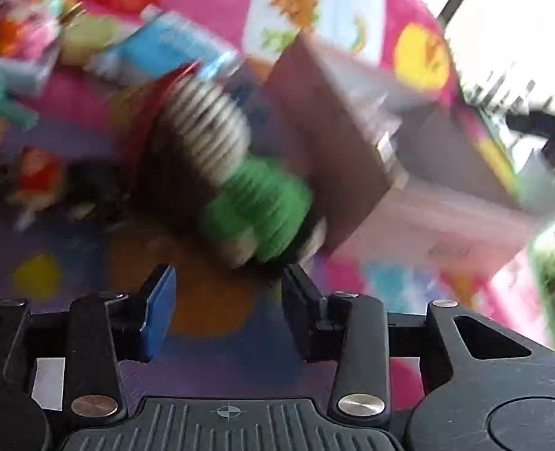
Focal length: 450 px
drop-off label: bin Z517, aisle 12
Checking: how far is the knitted doll at pixel (225, 159) from my camera right now (cm)? A rough figure will do. Number only. -> 21
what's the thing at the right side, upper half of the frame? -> It's an open pink box.
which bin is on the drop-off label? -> The drop-off label says bin Z517.
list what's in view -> A pink open box, a knitted-looking item with green and striped parts, a blue item, some small colorful objects, a patterned surface, and black gripper fingers.
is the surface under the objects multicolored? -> Yes, it's covered in a bright multicolored pattern.
